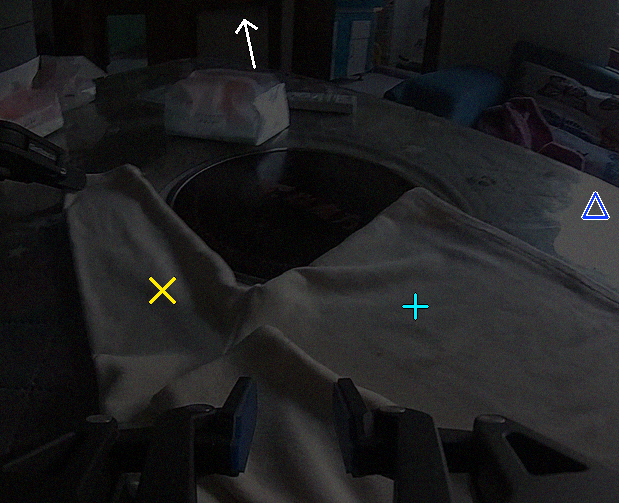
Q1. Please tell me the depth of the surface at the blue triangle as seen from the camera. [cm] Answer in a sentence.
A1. The z-distance from the camera to the surface at the blue triangle is 44.4 cm.

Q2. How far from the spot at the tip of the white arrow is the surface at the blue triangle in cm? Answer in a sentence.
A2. Going straight from the surface at the blue triangle to the spot at the tip of the white arrow covers 249.0 cm.

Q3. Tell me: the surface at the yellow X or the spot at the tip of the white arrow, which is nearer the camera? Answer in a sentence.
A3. Out of the surface at the yellow X and the spot at the tip of the white arrow, closest to the camera is the surface at the yellow X.

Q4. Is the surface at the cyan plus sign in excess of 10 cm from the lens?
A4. Yes.

